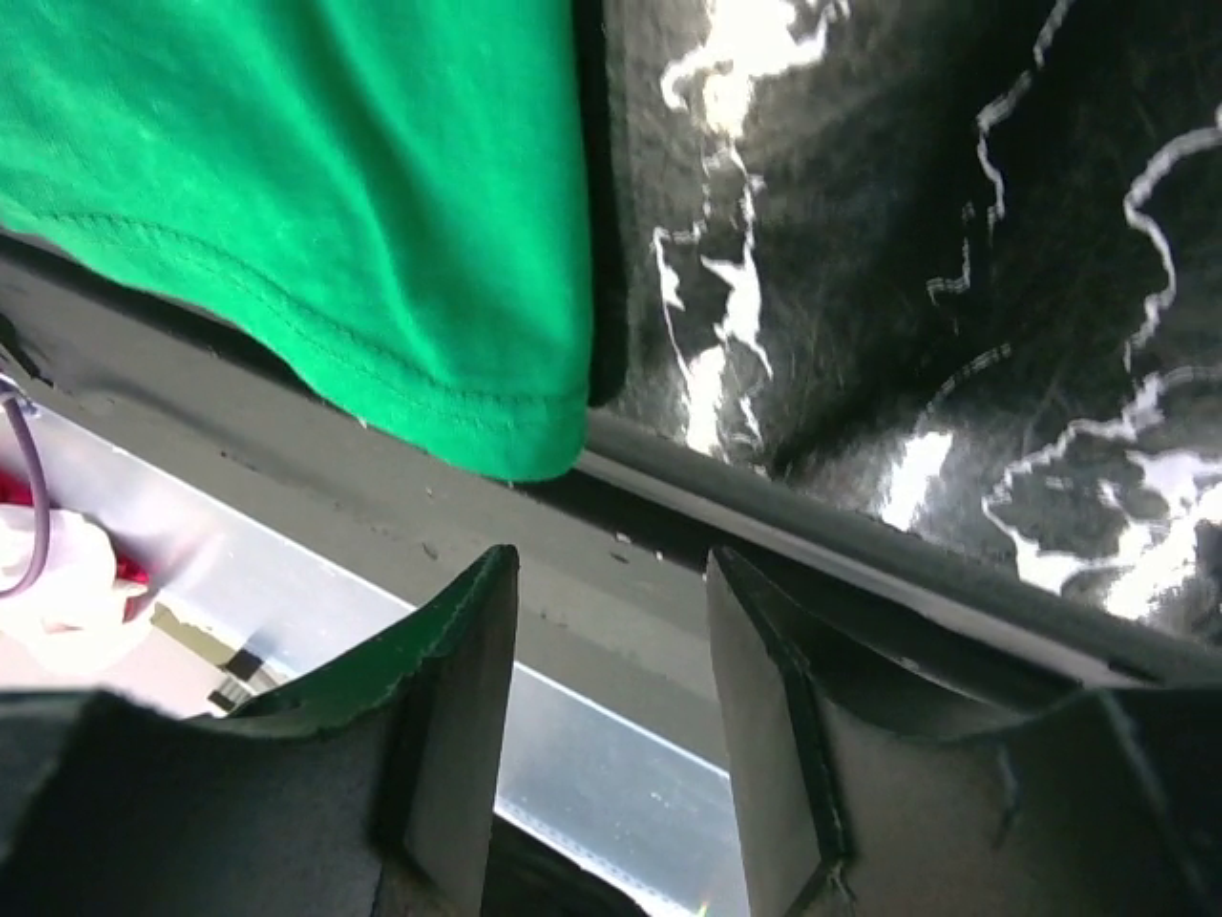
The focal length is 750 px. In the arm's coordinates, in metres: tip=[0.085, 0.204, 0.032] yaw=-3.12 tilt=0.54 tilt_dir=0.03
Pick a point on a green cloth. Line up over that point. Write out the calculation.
Green cloth: pixel (350, 176)
Spot straight below the gripper: (680, 463)
Gap right in the image ≈ -0.047 m
Gap up in the image ≈ 0.069 m
Image right, in the arm's axes = (cos(yaw), sin(yaw)) = (cos(-3.12), sin(-3.12)) = (-1.000, -0.022)
Image up, in the arm's axes = (-sin(yaw), cos(yaw)) = (0.022, -1.000)
Move = gap right * image right + gap up * image up = -0.047 * (-1.000, -0.022) + 0.069 * (0.022, -1.000) = (0.049, -0.068) m
Target = tip + move = (0.085, 0.204) + (0.049, -0.068) = (0.134, 0.136) m
Distance to move = sqrt(0.049^2 + (-0.068)^2) = 0.084 m
Lined up to begin with (within 0.02 m)? 0.084 >= 0.02, so no
